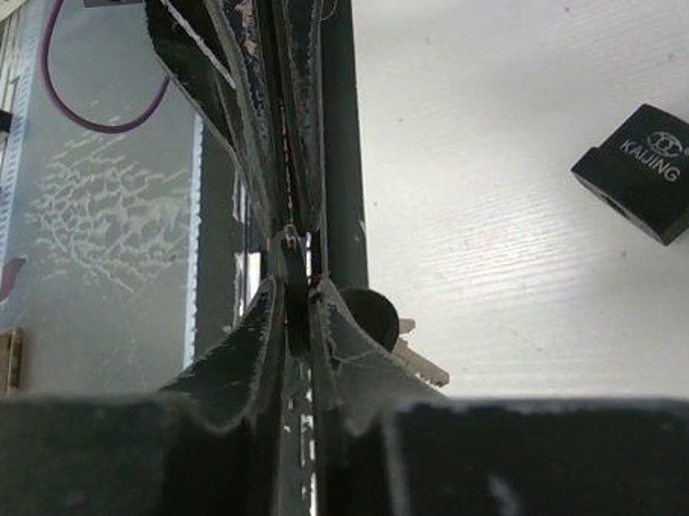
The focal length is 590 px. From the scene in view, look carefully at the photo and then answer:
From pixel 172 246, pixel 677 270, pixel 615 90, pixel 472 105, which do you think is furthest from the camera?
pixel 172 246

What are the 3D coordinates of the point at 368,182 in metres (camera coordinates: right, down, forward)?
(0.015, -0.051, 0.403)

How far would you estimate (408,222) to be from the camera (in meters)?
0.380

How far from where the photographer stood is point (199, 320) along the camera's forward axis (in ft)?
1.526

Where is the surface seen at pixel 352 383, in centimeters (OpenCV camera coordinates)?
(0.1, 1.7, 8.3)

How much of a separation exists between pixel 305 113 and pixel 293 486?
0.313m

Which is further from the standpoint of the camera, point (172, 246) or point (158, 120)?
point (158, 120)

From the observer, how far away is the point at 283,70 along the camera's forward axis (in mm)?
128

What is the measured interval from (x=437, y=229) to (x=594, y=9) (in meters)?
0.153

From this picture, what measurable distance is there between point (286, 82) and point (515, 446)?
0.356 feet

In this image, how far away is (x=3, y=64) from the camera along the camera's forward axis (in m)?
0.828

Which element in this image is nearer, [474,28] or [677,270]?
[677,270]

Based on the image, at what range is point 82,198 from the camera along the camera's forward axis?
2.002ft

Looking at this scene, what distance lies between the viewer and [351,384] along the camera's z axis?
0.083 m

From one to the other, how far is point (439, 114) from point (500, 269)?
0.111 meters

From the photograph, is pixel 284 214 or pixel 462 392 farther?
pixel 462 392

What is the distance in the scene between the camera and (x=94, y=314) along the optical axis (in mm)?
551

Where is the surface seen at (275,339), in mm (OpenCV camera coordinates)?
(-12, 14, 102)

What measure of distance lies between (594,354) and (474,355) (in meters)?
0.062

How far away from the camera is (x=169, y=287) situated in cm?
49.6

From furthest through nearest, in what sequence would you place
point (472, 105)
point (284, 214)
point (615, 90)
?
point (472, 105) > point (615, 90) > point (284, 214)

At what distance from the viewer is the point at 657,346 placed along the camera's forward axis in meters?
0.288

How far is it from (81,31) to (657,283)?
0.697 meters
